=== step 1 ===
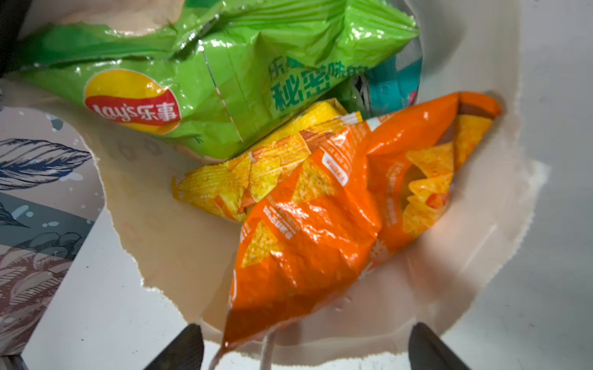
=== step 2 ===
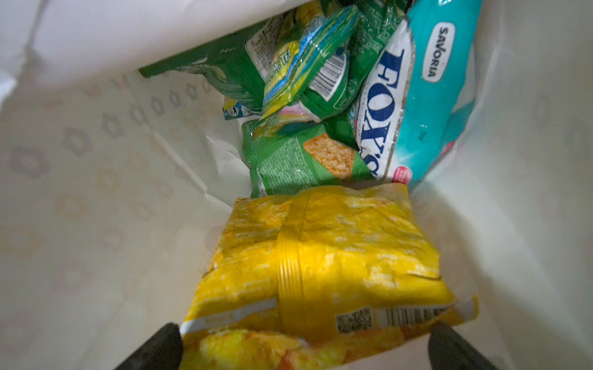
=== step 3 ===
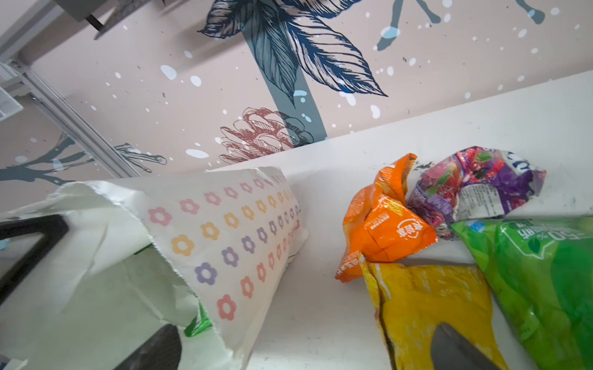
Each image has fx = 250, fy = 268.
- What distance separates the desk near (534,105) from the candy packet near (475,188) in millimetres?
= 262
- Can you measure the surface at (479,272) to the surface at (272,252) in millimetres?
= 205
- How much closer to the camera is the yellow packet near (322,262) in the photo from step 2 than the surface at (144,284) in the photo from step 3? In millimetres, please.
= 230
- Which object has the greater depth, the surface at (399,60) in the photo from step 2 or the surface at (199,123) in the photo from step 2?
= surface at (199,123) in the photo from step 2
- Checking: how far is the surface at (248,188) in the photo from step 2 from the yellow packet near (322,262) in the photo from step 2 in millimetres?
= 143
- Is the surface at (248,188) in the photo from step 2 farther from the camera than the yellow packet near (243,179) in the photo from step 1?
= Yes.
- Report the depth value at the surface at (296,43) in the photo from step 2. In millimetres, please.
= 170
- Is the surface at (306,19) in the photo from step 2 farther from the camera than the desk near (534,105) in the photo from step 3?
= No.
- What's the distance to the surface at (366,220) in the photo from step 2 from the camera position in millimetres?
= 139
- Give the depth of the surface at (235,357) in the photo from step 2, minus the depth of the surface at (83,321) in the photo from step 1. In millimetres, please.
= -330
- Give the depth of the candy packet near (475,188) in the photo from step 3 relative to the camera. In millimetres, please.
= 244
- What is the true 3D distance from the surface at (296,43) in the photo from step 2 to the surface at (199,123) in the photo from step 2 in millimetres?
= 125
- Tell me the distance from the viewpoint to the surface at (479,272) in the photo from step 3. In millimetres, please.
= 245
